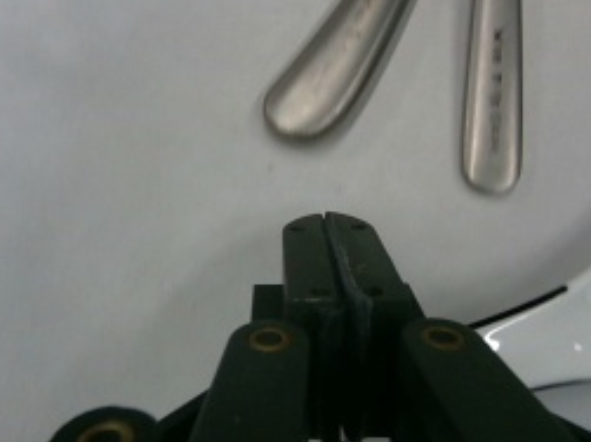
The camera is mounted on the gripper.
Prompt: distance from camera to the surface at <121, 285>?
A) 329 mm
B) 229 mm
C) 159 mm
D) 111 mm
Response: D) 111 mm

Prompt: distance from camera to the surface at <175, 123>?
A) 242 mm
B) 119 mm
Response: B) 119 mm

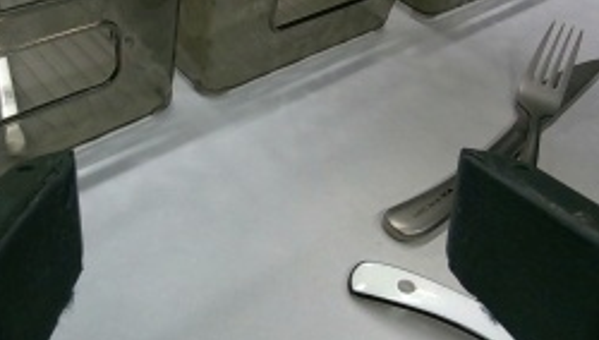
Prompt: distance from camera to the surface at <403, 154>?
A) 77 mm
B) 177 mm
C) 116 mm
D) 269 mm
Response: D) 269 mm

Prompt: distance from camera to the surface at <185, 262>?
A) 198 mm
B) 330 mm
Response: A) 198 mm

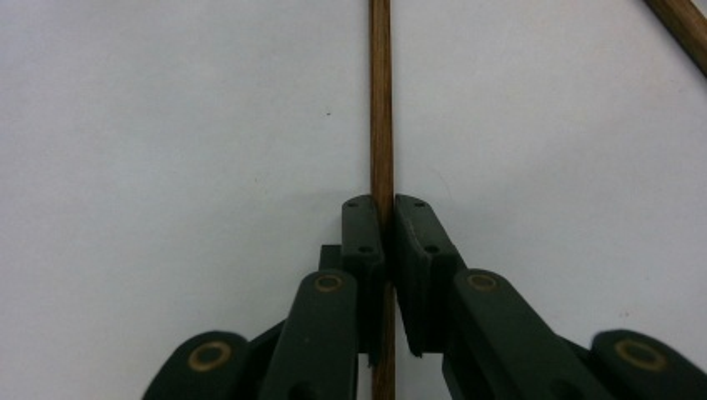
Prompt: distance from camera to the surface at <215, 225>?
A) 109 mm
B) 192 mm
Response: A) 109 mm

Prompt: distance from camera to the surface at <189, 69>?
A) 106 mm
B) 200 mm
Response: A) 106 mm

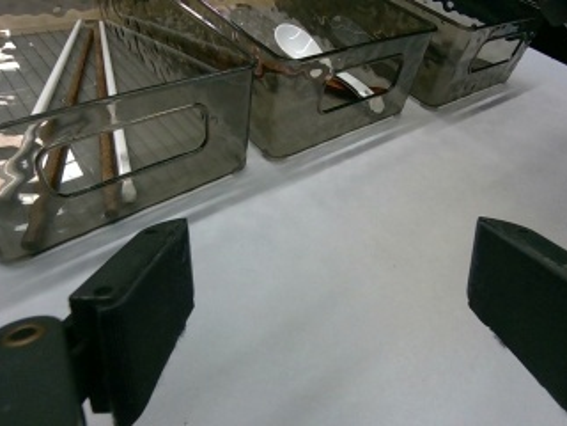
Prompt: distance from camera to the surface at <431, 187>?
A) 1657 mm
B) 506 mm
C) 279 mm
D) 915 mm
Response: C) 279 mm

Prompt: distance from camera to the surface at <178, 386>?
A) 305 mm
B) 167 mm
Response: B) 167 mm

